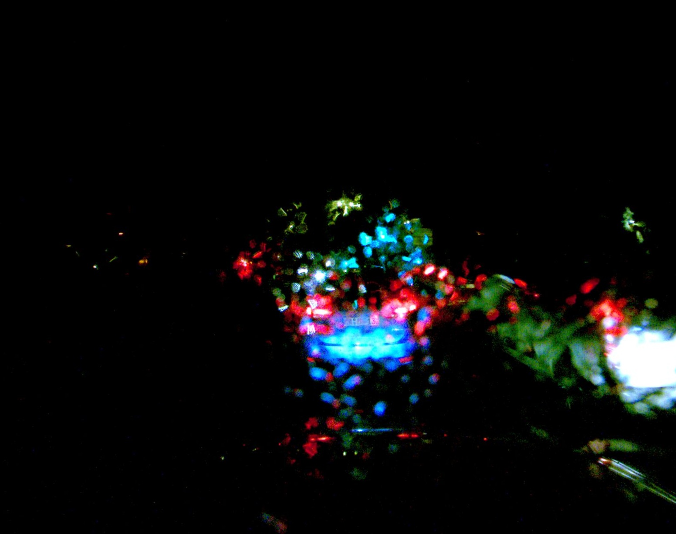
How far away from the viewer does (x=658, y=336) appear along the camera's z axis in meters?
3.31

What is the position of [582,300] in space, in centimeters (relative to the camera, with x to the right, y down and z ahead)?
(229, 31, 375)

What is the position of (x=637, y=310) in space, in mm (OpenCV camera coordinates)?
(2565, 366, 3376)

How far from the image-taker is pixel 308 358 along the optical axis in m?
5.31

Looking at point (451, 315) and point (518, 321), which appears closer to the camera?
point (518, 321)

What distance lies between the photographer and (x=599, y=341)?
3.45 meters

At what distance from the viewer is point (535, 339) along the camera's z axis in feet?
16.3

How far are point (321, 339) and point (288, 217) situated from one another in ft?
30.1

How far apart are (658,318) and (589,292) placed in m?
0.57

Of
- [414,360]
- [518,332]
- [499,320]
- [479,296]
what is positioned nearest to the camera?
[414,360]

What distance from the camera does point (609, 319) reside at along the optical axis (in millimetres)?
3461

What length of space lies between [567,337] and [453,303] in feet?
37.5

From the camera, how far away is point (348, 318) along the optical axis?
5393 mm

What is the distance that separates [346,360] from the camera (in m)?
5.31

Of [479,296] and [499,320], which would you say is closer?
[499,320]

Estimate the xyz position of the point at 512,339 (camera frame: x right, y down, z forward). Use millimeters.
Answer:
(2561, 1045, 5981)

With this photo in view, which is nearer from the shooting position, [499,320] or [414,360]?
[414,360]

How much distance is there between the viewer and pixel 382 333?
5.33 meters

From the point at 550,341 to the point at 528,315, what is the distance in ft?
2.48

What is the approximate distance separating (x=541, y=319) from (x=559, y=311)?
2.14 feet

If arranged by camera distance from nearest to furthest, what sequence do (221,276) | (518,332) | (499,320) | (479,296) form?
(518,332), (499,320), (479,296), (221,276)

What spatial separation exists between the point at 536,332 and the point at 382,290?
6.40ft

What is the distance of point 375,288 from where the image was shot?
5.35m
